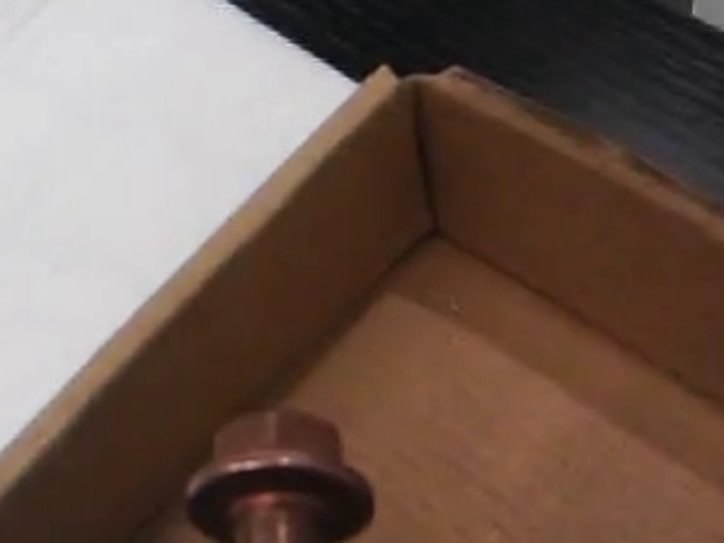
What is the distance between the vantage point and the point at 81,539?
0.613 feet

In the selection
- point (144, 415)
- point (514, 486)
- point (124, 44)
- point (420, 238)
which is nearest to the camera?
point (144, 415)

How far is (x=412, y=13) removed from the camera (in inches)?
10.58

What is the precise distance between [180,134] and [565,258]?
0.087m

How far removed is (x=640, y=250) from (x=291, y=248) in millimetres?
58

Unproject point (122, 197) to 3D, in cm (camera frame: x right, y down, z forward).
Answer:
(-5.0, -1.5, 24.3)

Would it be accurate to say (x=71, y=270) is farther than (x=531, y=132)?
Yes

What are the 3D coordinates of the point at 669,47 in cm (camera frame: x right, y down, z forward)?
(6.5, -4.8, 26.2)

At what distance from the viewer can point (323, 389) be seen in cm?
21.7

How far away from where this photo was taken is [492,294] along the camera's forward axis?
0.226m

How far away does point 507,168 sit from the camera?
0.683ft

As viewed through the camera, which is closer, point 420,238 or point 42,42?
point 420,238

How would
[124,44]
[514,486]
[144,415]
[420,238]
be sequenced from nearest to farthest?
[144,415], [514,486], [420,238], [124,44]

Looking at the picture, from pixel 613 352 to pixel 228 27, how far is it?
112 millimetres

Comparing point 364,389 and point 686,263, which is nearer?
point 686,263

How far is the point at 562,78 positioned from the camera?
0.845ft

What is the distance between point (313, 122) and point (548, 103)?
0.049 meters

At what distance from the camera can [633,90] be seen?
0.255 m

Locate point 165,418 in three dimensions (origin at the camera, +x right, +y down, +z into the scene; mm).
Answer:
(-32, 24, 192)

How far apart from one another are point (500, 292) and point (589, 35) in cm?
7.1

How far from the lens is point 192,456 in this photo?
0.668ft

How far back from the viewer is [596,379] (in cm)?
21.7

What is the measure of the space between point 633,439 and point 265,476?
0.119 m
